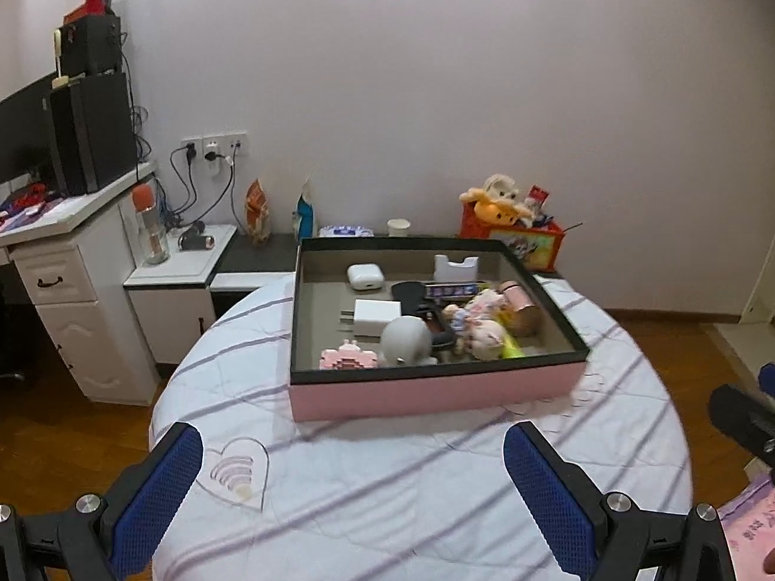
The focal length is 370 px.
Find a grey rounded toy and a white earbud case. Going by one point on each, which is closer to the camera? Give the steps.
Grey rounded toy: pixel (406, 338), depth ≈ 30.5 cm
White earbud case: pixel (364, 276), depth ≈ 45.6 cm
Compare the depths: 30.5 < 45.6
Closer to the camera: grey rounded toy
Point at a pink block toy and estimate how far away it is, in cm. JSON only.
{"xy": [349, 358], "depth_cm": 33.1}
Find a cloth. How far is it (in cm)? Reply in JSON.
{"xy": [235, 472], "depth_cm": 26.1}
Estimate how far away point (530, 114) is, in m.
1.05
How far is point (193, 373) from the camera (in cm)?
34.5
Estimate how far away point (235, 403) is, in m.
0.32
